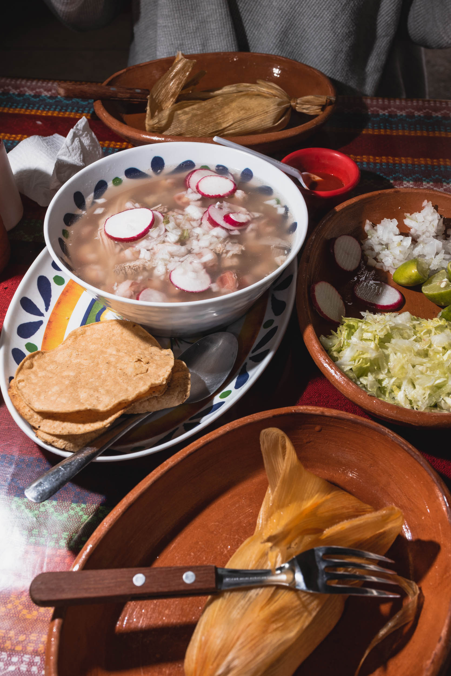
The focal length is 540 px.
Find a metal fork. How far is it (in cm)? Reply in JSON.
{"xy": [216, 579], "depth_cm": 26.8}
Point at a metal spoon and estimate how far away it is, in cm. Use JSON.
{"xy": [203, 384], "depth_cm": 35.9}
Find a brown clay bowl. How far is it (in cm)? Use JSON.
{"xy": [219, 78], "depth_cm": 63.2}
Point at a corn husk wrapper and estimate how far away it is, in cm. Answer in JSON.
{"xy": [221, 106], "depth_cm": 57.1}
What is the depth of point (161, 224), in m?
0.428
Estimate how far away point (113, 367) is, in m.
0.343
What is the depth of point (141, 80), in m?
0.620
